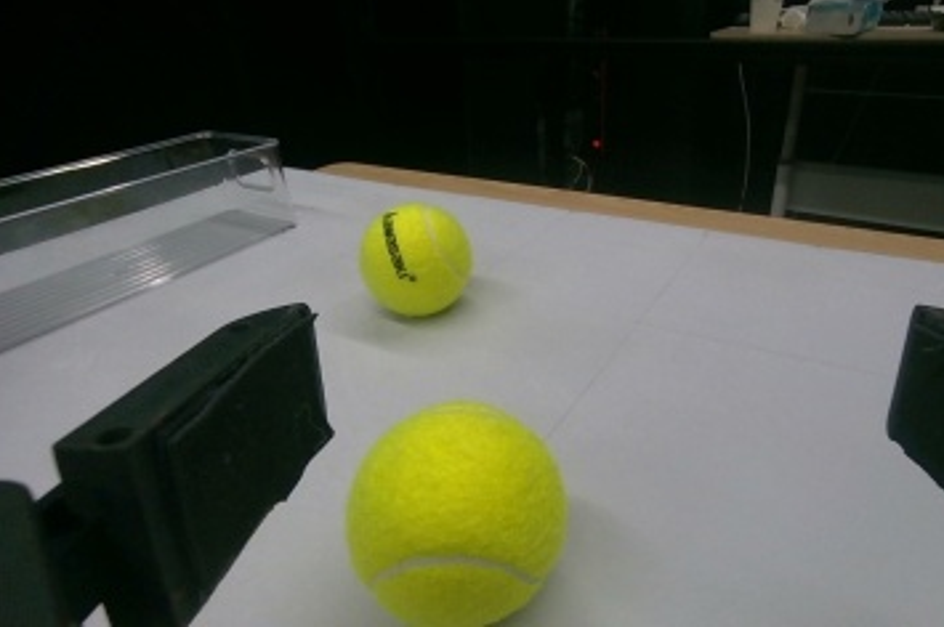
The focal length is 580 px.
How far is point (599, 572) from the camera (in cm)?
19.5
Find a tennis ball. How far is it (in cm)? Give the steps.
Position in the image: (458, 495)
Edge pixels: (349, 514), (565, 514)
Size in the image = 565 - 349 = 216 px
Physical size ≈ 6.0 cm
Distance = focal length × physical size / size in the image = 580 × 6.0 / 216 = 16.1 cm
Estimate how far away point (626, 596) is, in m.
0.187
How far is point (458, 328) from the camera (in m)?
0.338
